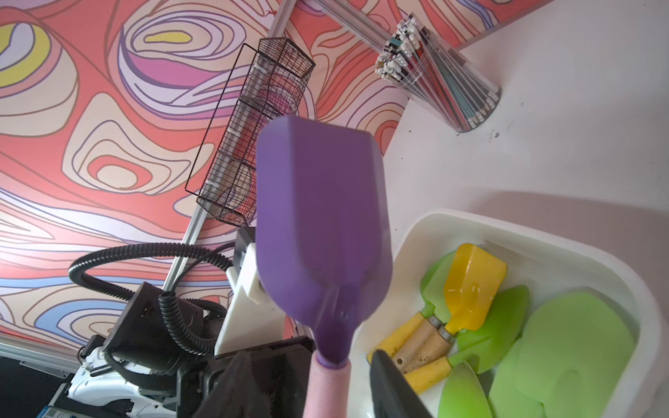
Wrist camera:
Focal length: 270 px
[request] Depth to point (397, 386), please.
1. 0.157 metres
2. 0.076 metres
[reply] 2
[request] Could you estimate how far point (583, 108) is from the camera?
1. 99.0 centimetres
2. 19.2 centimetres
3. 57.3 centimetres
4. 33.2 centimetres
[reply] 4
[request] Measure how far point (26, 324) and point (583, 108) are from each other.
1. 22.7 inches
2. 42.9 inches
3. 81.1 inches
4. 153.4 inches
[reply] 2
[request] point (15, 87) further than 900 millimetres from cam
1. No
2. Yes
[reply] 1
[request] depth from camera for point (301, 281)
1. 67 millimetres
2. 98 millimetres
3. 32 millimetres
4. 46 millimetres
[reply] 2
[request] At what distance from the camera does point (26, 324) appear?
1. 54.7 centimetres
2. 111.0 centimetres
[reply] 1
